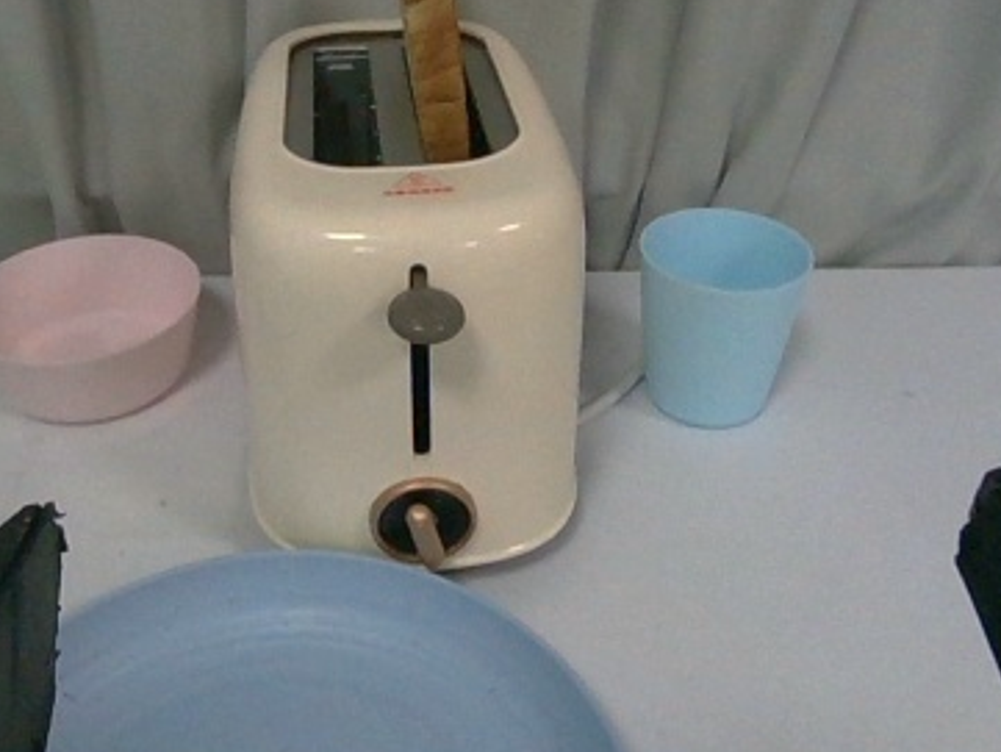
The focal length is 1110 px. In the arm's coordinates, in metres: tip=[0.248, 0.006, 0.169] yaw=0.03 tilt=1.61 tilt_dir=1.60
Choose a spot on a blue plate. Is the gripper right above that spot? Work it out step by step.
Blue plate: at (311, 733)
Where the gripper would land: below the image
Error right in the image ≈ -0.038 m
Error up in the image ≈ 0.176 m
Image right, in the arm's axes = (cos(yaw), sin(yaw)) = (cos(0.03), sin(0.03)) = (1.000, 0.030)
Image up, in the arm's axes = (-sin(yaw), cos(yaw)) = (-0.030, 1.000)
Move = error right × image right + error up × image up = -0.038 × (1.000, 0.030) + 0.176 × (-0.030, 1.000) = (-0.043, 0.175) m
Target = tip + move = (0.248, 0.006) + (-0.043, 0.175) = (0.205, 0.181) m
Length of the move = √((-0.043)² + 0.175²) = 0.180 m
Lined up (within 0.02 m)? 0.180 ≥ 0.02, so no
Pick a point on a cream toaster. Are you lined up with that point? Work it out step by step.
Cream toaster: at (411, 289)
Where the gripper would land: below the image
Error right in the image ≈ -0.001 m
Error up in the image ≈ 0.233 m
Image right, in the arm's axes = (cos(yaw), sin(yaw)) = (cos(0.03), sin(0.03)) = (1.000, 0.030)
Image up, in the arm's axes = (-sin(yaw), cos(yaw)) = (-0.030, 1.000)
Move = error right × image right + error up × image up = -0.001 × (1.000, 0.030) + 0.233 × (-0.030, 1.000) = (-0.008, 0.233) m
Target = tip + move = (0.248, 0.006) + (-0.008, 0.233) = (0.240, 0.239) m
Length of the move = √((-0.008)² + 0.233²) = 0.233 m
Lined up (within 0.02 m)? 0.233 ≥ 0.02, so no
